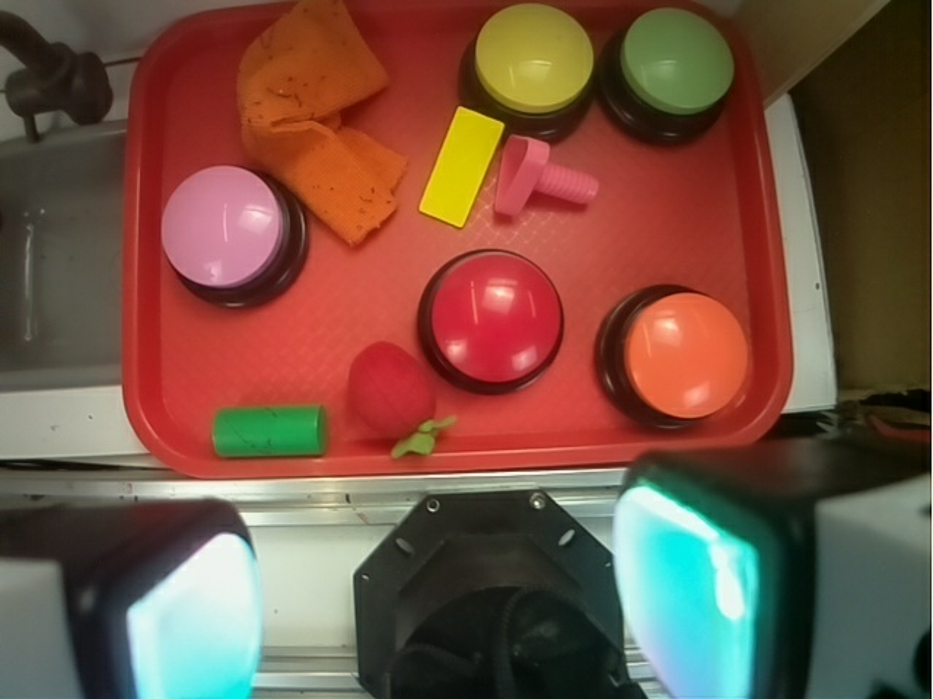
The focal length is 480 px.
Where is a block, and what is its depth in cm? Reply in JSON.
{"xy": [267, 433], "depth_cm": 27.0}
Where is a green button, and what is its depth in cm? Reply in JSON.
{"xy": [674, 66], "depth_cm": 28.1}
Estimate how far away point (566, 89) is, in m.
0.282
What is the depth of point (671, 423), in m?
0.286
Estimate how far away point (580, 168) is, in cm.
30.9
